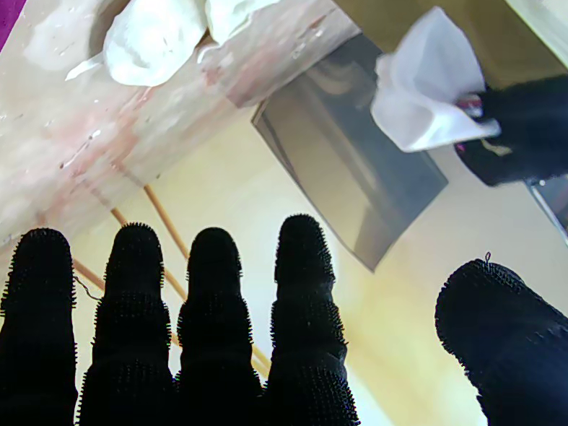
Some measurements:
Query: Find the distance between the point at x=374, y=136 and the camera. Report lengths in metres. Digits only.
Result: 0.902
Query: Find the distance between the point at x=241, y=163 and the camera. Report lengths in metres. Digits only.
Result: 0.701
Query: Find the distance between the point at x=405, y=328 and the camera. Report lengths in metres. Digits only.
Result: 0.806
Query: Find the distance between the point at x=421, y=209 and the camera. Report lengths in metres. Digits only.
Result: 0.930
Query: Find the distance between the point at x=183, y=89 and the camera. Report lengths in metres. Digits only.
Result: 0.346
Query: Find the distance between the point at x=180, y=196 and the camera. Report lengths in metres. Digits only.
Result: 0.621
